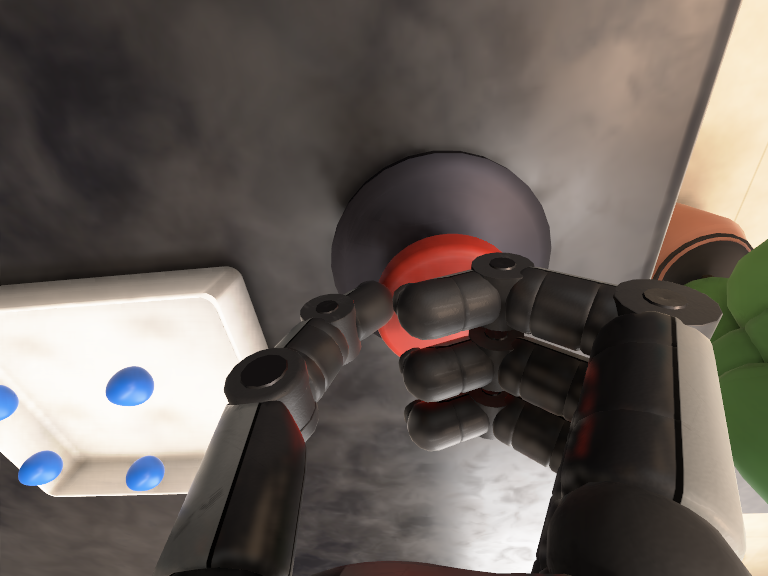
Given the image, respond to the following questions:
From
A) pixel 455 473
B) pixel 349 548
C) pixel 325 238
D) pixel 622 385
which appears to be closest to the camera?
pixel 622 385

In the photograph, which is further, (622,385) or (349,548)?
(349,548)

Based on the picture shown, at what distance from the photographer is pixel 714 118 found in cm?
88.9

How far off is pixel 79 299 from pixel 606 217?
28.2cm

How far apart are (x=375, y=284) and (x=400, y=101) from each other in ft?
0.287

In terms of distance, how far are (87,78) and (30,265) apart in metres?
0.125

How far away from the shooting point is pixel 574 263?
7.49 inches

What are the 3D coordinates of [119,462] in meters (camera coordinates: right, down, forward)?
(-0.232, 0.153, 0.294)

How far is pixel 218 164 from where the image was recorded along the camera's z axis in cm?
17.0

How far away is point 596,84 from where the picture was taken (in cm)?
14.7

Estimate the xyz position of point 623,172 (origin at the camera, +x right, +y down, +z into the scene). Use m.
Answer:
(0.118, -0.057, 0.165)

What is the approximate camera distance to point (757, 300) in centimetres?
59.9

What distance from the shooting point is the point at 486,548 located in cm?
36.3

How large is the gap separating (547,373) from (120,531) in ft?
1.665

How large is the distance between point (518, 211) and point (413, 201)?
0.051 m

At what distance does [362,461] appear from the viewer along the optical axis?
0.292 m

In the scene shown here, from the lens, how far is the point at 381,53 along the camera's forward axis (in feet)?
0.473

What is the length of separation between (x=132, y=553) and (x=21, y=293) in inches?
15.27

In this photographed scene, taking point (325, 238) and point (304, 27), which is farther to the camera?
point (325, 238)

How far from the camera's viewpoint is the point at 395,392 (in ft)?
0.812

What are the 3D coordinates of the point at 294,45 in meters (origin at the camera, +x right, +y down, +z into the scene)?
(-0.038, -0.104, 0.144)

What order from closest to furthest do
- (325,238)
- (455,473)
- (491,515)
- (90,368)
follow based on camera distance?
(325,238)
(90,368)
(455,473)
(491,515)

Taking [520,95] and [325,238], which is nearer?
[520,95]
